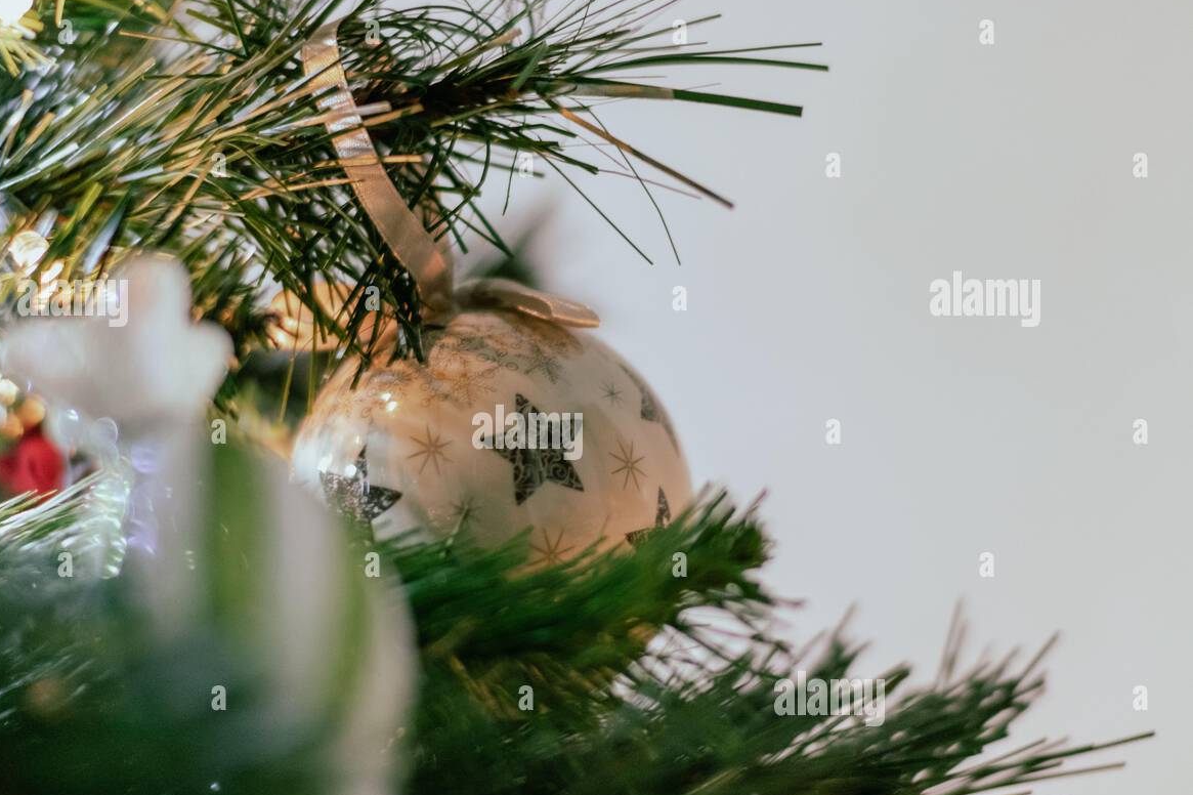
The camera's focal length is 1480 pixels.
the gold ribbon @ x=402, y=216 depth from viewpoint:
11.8 in.
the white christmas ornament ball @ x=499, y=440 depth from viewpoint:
11.7 in.
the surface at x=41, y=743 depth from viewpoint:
6.8 in.
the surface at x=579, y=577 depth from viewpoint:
9.2 in.
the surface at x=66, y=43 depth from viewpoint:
12.9 in.
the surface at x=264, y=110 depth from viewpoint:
11.4 in.
